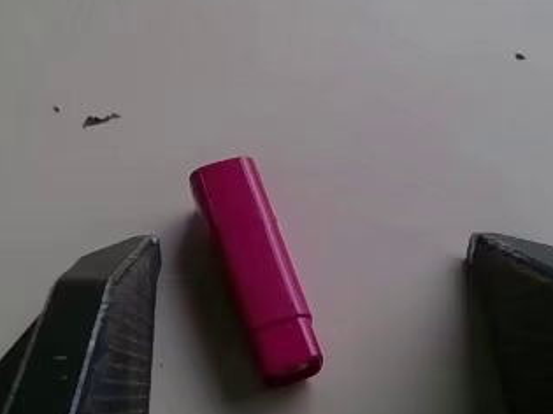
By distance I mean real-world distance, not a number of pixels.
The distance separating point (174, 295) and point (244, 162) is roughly 2.3 centimeters.
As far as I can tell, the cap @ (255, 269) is 9.2 centimeters from the camera.
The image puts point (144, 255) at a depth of 8.7 centimeters.
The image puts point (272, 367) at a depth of 8.6 centimeters.
